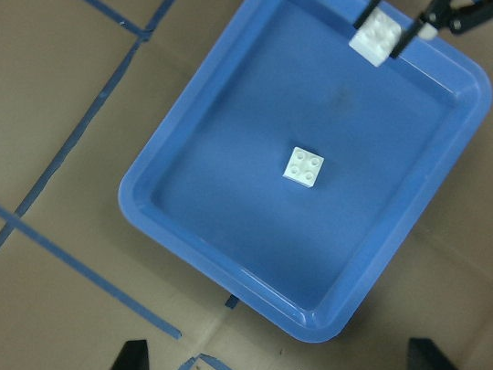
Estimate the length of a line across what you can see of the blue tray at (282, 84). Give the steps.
True size ≈ 26.5 cm
Edge pixels: (197, 71), (415, 220)
Size in pixels = √((415 − 197)² + (220 − 71)²) = 264 px
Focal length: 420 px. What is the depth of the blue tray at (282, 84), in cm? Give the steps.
Distance from the camera = focal length × true size / size in pixels = 420 × 26.5 / 264 = 42.2 cm
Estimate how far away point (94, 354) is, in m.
0.449
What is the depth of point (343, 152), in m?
0.456
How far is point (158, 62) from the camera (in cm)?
45.7
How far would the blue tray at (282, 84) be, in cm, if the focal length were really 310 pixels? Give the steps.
Distance from the camera = focal length × true size / size in pixels = 310 × 26.5 / 264 = 31.1 cm
